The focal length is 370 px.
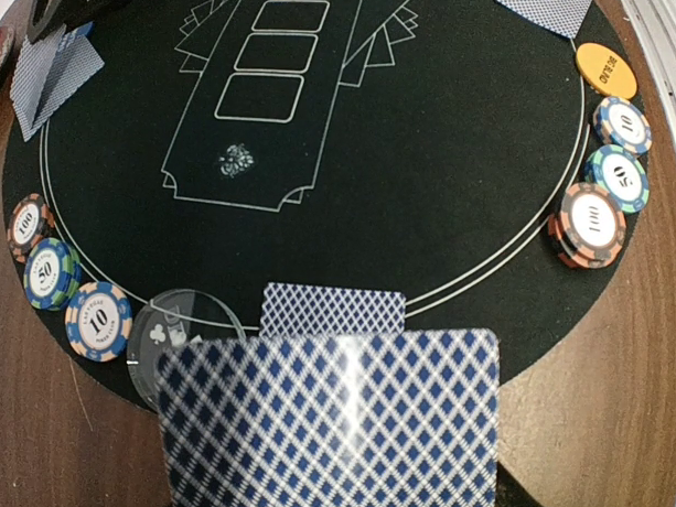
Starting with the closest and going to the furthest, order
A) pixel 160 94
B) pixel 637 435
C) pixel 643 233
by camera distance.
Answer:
pixel 637 435, pixel 643 233, pixel 160 94

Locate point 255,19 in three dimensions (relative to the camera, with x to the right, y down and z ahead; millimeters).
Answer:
(-56, -156, 210)

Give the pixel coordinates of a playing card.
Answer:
(332, 423)

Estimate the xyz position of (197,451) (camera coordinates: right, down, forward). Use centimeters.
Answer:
(-2.3, 3.2, 5.1)

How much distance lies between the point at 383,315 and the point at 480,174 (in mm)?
84

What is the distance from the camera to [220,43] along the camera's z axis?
207 millimetres

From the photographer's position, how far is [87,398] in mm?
159

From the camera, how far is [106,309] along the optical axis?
15.7cm

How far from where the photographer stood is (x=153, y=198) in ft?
0.594

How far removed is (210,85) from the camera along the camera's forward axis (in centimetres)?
19.8

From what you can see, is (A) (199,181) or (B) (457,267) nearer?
(B) (457,267)

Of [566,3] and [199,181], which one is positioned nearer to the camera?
[199,181]

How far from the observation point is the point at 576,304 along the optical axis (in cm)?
15.1

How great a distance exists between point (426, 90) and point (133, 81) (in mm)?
188

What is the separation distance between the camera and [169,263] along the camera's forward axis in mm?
171

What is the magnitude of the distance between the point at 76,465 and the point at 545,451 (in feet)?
0.812

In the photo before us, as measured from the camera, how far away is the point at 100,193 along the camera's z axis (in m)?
0.186

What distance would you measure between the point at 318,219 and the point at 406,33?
5.20 inches
